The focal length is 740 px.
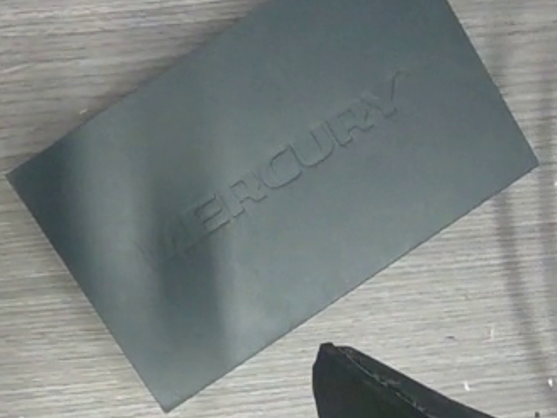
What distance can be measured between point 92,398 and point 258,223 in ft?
0.300

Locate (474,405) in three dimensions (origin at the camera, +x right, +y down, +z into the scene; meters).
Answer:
(0.075, 0.078, 0.308)

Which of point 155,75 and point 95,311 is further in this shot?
point 155,75

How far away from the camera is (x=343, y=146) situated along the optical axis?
10.41 inches

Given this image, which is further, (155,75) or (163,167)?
(155,75)

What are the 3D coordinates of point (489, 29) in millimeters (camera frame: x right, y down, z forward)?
(76, -67, 306)

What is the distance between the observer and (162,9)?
10.69 inches

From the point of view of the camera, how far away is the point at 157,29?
27.1cm

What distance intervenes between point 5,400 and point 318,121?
0.152m

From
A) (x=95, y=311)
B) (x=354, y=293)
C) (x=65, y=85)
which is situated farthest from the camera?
(x=354, y=293)

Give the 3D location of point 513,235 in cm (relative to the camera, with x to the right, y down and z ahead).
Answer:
(8.8, 1.1, 31.1)

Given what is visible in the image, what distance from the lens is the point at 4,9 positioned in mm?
256

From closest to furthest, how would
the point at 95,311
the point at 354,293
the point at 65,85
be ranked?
the point at 95,311 < the point at 65,85 < the point at 354,293

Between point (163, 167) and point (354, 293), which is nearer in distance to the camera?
point (163, 167)

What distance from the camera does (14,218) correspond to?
0.257 metres

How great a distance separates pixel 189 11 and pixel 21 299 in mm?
123

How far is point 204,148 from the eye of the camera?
0.252 meters

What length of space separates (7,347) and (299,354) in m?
0.112

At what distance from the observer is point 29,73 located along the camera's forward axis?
10.17 inches

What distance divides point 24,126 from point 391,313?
0.515ft

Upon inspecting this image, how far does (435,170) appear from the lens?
273 mm

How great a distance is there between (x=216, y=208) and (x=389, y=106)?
6.9cm

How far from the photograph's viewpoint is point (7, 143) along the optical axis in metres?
0.257
